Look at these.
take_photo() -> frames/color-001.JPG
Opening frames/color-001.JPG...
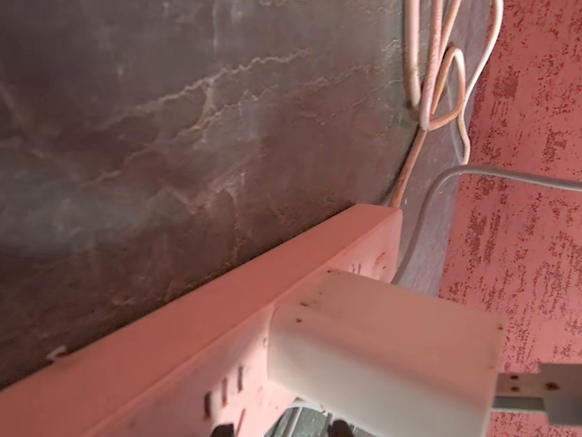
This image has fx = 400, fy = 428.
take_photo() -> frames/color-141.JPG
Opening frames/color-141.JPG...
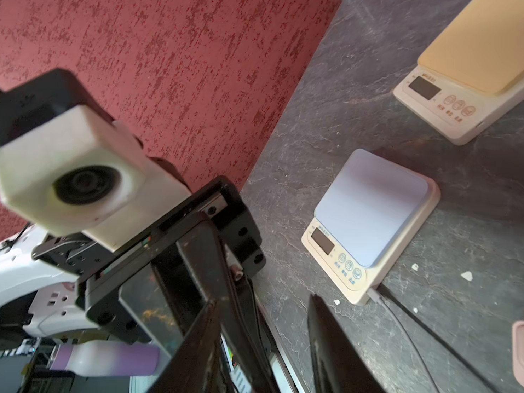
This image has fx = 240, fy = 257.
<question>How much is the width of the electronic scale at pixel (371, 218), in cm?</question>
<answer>13.1 centimetres</answer>
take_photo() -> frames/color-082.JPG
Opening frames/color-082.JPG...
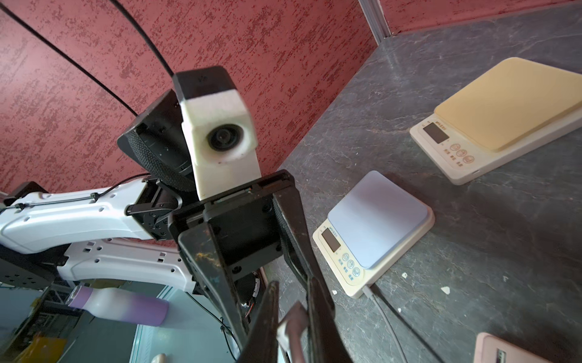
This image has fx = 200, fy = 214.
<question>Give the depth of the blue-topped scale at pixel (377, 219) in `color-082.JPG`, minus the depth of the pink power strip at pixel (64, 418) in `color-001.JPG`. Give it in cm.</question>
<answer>25.4 centimetres</answer>
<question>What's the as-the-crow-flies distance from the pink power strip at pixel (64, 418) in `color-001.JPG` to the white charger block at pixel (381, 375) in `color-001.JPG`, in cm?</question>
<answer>6.9 centimetres</answer>
